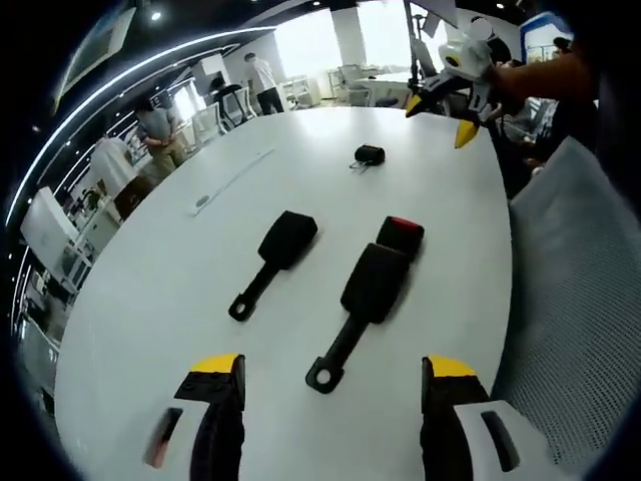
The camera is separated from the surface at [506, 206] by 272 mm.
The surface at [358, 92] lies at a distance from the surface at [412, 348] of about 3153 mm.
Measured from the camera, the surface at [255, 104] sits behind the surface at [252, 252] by 2552 mm.
